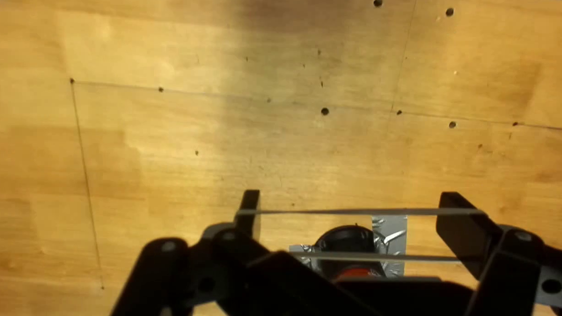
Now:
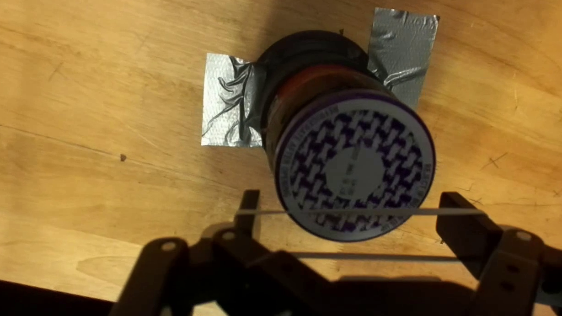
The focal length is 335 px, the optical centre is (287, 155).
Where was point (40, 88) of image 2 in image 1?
hidden
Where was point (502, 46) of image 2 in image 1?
hidden
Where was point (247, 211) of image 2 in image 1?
on the gripper
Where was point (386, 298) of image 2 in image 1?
on the gripper
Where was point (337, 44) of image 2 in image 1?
[355, 232]
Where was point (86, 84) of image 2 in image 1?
hidden
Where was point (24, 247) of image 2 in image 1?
out of view
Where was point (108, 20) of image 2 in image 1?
hidden
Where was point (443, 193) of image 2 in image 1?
on the gripper
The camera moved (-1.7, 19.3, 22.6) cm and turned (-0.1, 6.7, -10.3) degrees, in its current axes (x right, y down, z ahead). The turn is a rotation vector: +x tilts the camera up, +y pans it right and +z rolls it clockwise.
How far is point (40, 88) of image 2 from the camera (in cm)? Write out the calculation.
In image 1: hidden, so can't triangulate
Estimated depth ≈ 24.6 cm
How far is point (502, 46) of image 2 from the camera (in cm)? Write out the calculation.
In image 1: hidden, so can't triangulate
Estimated depth ≈ 25.2 cm
